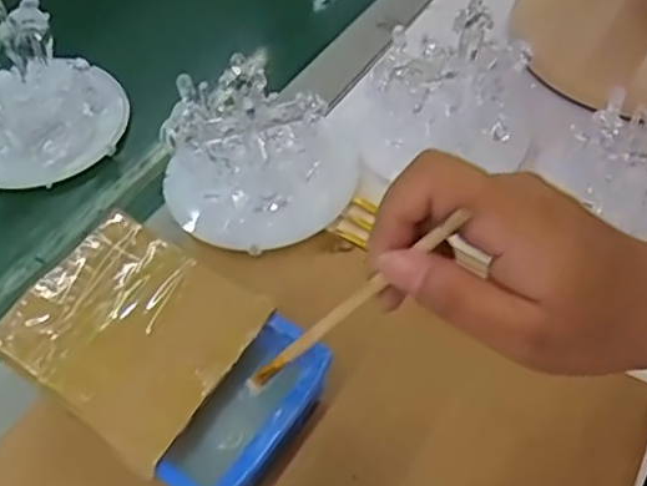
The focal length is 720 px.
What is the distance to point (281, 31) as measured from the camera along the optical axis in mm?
1316

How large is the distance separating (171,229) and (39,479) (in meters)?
0.162

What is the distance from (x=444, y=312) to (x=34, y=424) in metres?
0.249

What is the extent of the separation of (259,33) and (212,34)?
88 millimetres

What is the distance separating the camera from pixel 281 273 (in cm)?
45.0

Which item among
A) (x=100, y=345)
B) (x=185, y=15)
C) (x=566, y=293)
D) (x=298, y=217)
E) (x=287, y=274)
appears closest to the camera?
(x=566, y=293)

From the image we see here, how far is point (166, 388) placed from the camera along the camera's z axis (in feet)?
1.159

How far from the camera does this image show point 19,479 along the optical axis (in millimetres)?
380

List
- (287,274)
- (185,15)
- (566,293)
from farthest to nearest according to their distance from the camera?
(185,15), (287,274), (566,293)

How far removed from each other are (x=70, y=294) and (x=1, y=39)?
0.791ft

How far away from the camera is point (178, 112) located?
444 mm

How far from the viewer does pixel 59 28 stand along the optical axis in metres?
1.240

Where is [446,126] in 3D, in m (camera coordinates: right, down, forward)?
(0.086, -0.081, 0.495)

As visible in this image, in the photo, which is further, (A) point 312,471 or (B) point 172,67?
(B) point 172,67

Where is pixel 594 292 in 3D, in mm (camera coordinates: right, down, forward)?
(94, 17, 251)

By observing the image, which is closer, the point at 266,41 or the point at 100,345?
the point at 100,345

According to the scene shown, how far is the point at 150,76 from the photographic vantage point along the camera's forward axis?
4.488 feet

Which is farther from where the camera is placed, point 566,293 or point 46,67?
point 46,67

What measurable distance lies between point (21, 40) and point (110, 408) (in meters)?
0.305

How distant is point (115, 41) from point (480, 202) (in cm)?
121.0

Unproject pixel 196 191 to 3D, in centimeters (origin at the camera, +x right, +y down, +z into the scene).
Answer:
(-8.5, -3.5, 48.3)

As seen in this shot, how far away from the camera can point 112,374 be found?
0.356m

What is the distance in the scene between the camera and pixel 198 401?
0.346 metres
